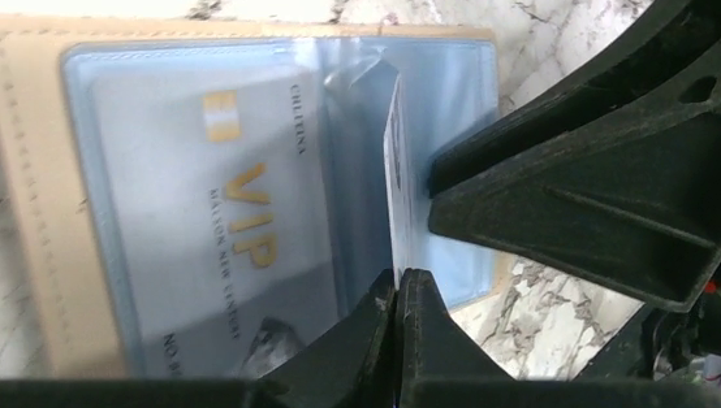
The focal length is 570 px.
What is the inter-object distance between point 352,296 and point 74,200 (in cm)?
8.1

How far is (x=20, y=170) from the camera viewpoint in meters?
0.11

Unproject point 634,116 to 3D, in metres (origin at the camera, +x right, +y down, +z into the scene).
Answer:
(0.071, -0.023, 0.139)

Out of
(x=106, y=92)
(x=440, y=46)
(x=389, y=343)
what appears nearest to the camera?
(x=389, y=343)

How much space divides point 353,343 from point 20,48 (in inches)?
3.30

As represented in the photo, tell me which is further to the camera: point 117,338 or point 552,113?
point 552,113

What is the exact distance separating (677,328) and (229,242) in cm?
36.2

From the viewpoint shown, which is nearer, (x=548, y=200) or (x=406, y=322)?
(x=406, y=322)

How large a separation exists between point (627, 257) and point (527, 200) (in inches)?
1.46

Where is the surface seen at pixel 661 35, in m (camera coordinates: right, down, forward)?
(0.089, -0.050, 0.157)

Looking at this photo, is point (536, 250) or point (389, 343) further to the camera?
point (536, 250)

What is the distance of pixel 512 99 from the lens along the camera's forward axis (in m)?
0.23

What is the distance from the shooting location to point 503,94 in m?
0.22

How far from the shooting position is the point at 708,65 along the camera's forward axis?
13.1 centimetres

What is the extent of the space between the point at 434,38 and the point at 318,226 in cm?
7.7

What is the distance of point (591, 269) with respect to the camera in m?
0.16

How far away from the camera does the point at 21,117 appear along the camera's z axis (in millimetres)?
114

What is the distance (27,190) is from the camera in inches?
4.55

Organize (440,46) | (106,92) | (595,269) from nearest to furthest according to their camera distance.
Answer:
(106,92)
(595,269)
(440,46)

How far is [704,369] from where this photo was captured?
42.1 centimetres

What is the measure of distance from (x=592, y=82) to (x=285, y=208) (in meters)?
0.10

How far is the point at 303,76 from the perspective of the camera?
154 millimetres

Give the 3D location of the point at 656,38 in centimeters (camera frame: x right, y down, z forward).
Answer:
(8.7, -4.9, 15.7)
